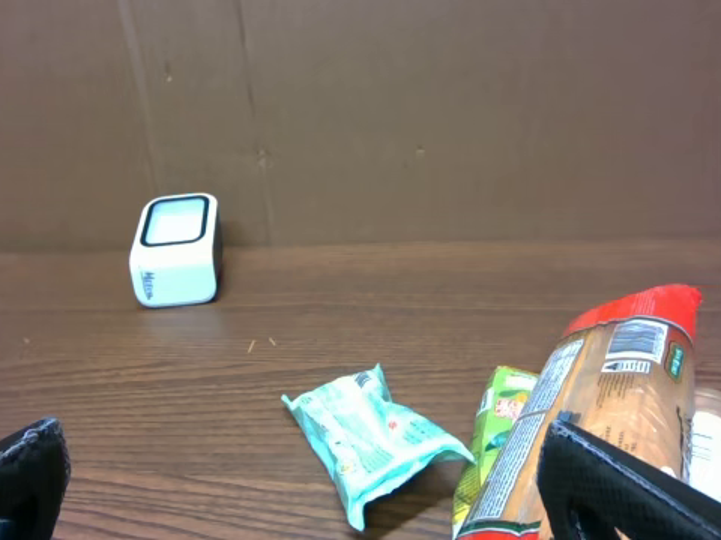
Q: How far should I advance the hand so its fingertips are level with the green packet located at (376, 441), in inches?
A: 5.9
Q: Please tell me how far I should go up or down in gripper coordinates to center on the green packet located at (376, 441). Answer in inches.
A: down: 5.7
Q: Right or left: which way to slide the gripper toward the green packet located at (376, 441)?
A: right
